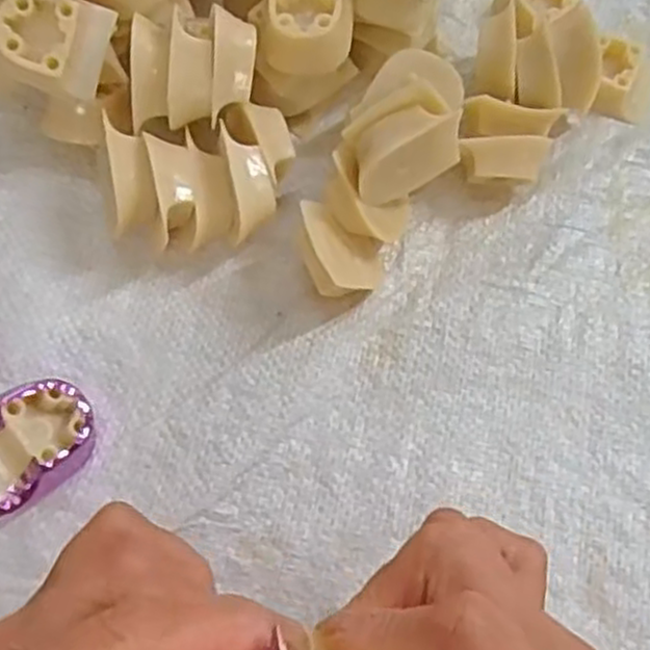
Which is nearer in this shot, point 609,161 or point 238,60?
point 238,60

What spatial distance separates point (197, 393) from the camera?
32.4 cm

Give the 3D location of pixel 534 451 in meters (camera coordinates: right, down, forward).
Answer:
(0.085, 0.052, 0.324)

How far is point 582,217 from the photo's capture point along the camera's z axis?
357 mm

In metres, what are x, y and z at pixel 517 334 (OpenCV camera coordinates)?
(0.083, 0.004, 0.340)

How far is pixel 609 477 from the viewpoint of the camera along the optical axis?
0.32m

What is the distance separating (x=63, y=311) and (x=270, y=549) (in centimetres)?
12.9

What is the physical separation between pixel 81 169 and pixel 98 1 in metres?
0.07

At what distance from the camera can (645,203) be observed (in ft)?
1.20

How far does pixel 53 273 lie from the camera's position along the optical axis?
0.33 meters

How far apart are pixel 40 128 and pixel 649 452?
0.30 meters

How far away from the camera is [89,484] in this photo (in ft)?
1.01

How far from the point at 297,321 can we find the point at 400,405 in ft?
0.18

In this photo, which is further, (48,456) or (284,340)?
(284,340)

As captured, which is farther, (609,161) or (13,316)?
(609,161)

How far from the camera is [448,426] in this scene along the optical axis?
1.069 feet

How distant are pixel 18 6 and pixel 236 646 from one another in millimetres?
254

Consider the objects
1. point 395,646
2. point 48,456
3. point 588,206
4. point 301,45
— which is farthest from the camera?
point 588,206

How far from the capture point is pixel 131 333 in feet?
1.09

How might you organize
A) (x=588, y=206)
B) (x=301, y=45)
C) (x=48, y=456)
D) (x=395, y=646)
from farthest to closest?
(x=588, y=206)
(x=301, y=45)
(x=48, y=456)
(x=395, y=646)

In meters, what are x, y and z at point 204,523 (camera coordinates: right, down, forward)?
(-0.046, 0.076, 0.303)

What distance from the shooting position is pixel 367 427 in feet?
1.06
